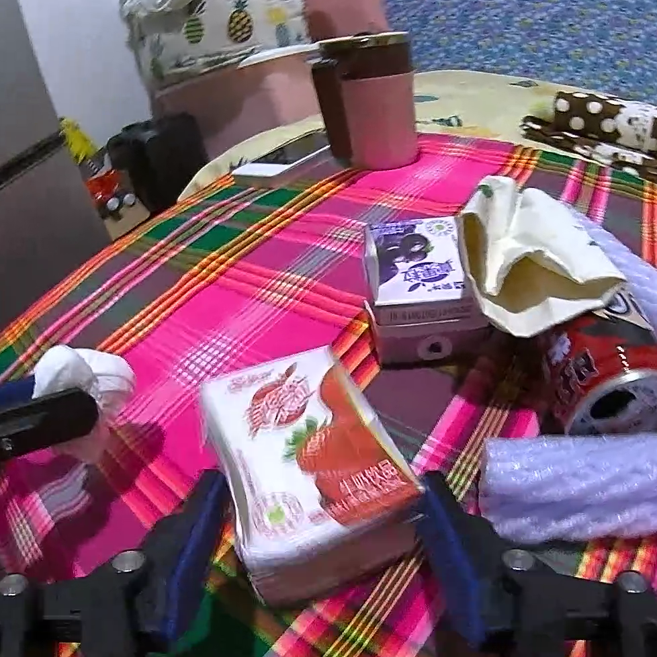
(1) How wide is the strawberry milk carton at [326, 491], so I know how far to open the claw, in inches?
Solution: 2 in
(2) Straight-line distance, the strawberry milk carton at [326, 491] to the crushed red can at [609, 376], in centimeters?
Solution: 9 cm
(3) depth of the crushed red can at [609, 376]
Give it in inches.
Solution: 4 in
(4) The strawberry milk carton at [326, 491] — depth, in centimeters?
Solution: 11 cm
